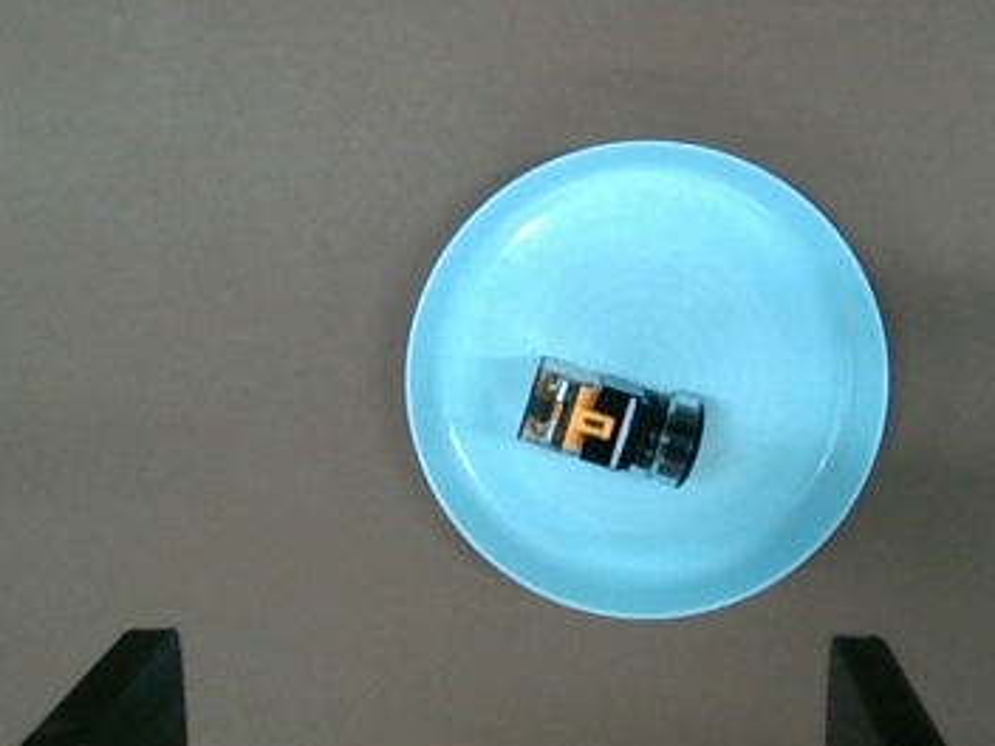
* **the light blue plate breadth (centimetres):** 18.5
